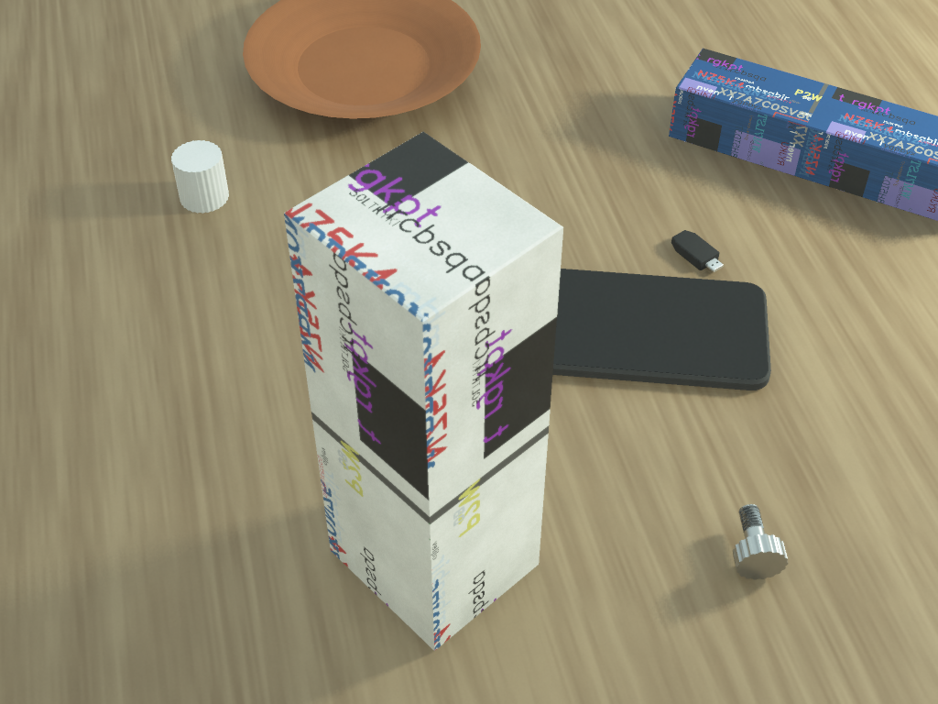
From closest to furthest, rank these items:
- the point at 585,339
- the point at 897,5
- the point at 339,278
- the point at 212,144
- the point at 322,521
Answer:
the point at 339,278
the point at 322,521
the point at 585,339
the point at 212,144
the point at 897,5

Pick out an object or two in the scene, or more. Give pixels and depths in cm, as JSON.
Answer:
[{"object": "cap", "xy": [200, 176], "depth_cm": 76.7}, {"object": "plate", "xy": [361, 54], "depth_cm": 88.9}]

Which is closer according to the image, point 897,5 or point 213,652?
point 213,652

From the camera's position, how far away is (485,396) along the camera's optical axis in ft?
1.61

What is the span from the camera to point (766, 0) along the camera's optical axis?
0.94 m

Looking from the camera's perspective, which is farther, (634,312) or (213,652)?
(634,312)

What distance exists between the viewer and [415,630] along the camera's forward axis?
0.60m

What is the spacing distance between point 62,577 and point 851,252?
469 millimetres

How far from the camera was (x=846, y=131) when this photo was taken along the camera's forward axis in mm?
778

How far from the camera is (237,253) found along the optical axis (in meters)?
0.77

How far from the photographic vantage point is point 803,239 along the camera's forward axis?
2.536ft

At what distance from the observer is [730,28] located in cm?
91.6

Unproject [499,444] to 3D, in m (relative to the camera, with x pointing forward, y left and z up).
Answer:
(0.521, -0.012, -0.036)

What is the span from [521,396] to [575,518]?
0.482 ft

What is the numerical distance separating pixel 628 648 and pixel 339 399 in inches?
7.25

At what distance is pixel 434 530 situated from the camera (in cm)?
52.3

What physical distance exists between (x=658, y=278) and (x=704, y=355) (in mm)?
61

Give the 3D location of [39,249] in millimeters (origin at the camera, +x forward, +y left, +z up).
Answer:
(766, 250, 60)
